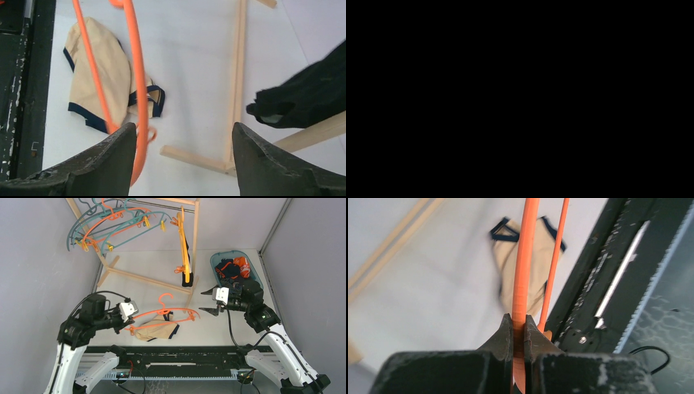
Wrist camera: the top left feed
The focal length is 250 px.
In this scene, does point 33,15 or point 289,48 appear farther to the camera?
point 289,48

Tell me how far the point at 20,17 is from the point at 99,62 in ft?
0.547

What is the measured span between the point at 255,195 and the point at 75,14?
1.742 ft

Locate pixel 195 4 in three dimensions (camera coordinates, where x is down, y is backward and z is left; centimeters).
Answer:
(-25.7, -67.3, -6.3)

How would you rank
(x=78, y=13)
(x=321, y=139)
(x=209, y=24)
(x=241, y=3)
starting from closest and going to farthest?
(x=321, y=139), (x=78, y=13), (x=209, y=24), (x=241, y=3)

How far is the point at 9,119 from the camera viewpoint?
1.278ft

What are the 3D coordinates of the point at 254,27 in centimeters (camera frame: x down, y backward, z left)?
(-21.2, -72.4, -24.4)

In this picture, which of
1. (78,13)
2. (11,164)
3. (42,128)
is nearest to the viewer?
(11,164)

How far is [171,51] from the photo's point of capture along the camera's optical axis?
1.855 ft

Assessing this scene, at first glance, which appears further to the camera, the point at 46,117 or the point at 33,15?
the point at 33,15

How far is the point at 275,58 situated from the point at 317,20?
0.195 meters

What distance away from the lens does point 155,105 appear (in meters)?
0.471

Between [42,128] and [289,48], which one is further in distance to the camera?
[289,48]

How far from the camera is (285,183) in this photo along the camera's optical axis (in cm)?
6.7

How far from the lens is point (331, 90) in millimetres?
281

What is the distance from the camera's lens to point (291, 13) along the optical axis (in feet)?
2.697

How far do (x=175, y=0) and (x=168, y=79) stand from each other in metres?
0.251

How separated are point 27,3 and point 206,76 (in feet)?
1.283

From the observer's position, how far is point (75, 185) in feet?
0.215

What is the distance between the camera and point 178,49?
0.575 meters

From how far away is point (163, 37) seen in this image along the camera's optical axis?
0.576 metres

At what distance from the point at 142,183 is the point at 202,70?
288 millimetres

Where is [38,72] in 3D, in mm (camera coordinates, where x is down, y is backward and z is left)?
(-45, -444, 235)
